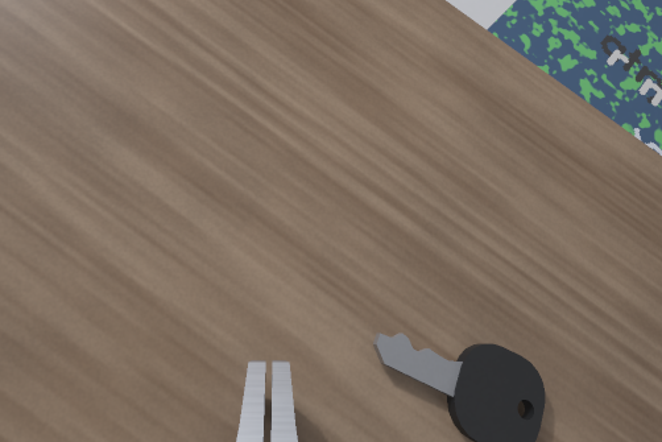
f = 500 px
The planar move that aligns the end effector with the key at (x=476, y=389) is 4.4 centimeters to the right and 1.0 centimeters down.
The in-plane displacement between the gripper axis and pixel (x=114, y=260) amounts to 3.2 centimeters to the left and 1.7 centimeters up.
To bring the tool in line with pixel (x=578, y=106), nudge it right.
